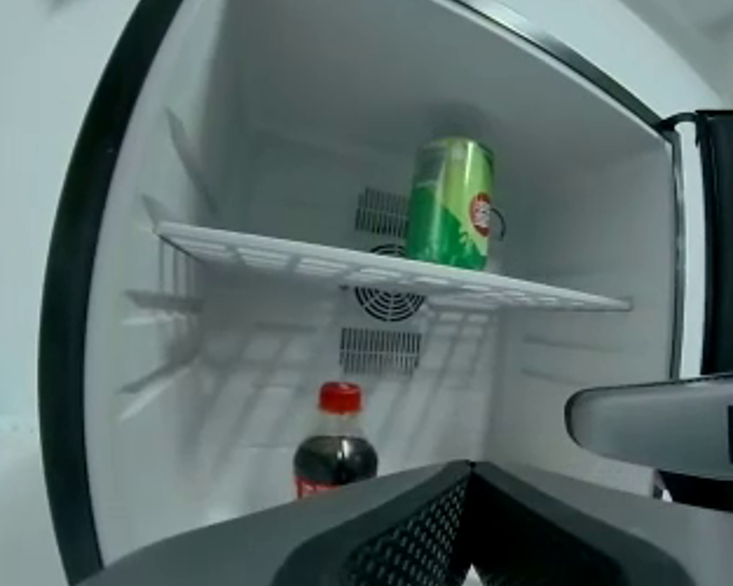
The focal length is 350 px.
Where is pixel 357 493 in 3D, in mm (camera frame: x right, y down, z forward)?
(-5, 54, 90)

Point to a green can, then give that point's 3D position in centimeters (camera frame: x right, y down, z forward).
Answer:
(453, 202), at (5.9, -6.5, 24.1)

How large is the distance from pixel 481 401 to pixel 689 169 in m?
0.34

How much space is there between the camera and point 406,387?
37.9cm

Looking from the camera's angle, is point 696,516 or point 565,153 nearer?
point 696,516

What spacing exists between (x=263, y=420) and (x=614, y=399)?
0.31 meters

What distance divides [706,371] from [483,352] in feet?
0.81

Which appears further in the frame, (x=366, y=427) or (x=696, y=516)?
(x=366, y=427)

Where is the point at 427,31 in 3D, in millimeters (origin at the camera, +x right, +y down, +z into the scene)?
(29, -162, 188)

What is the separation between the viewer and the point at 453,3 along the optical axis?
0.17 m

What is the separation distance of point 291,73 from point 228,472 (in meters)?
0.34

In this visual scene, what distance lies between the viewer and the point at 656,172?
236 mm

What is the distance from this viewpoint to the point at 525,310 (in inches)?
15.16

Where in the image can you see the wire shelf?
(401, 263)

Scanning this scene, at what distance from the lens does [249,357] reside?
335 mm

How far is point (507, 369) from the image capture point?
0.40 meters

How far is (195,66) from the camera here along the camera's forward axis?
15.7cm

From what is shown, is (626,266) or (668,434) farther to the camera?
(626,266)

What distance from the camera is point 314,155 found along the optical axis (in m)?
0.35
